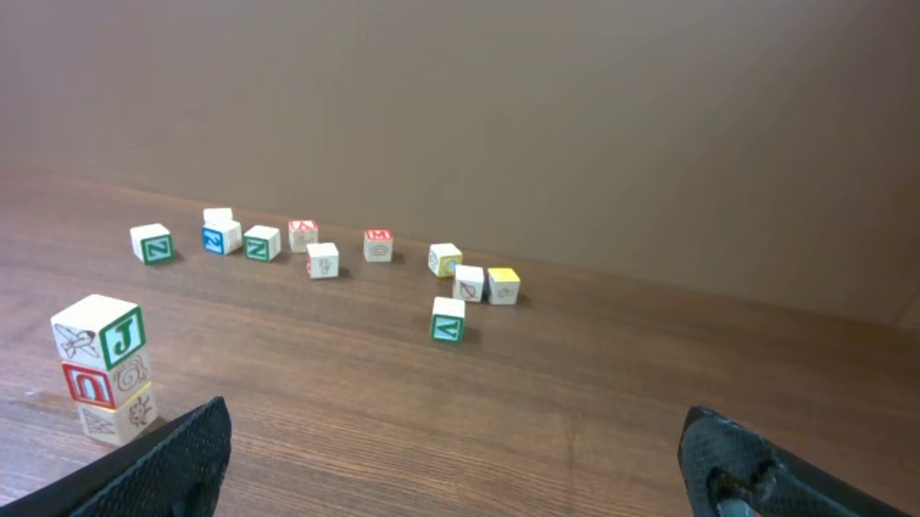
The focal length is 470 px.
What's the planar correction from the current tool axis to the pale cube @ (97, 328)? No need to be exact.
Shift 20 cm left and 7 cm down.

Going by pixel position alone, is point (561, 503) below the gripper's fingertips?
Yes.

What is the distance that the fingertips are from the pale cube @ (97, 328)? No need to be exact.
Distance is 25 cm.

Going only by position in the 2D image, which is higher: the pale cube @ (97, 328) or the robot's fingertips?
In the 2D image, the pale cube @ (97, 328) appears higher than the robot's fingertips.

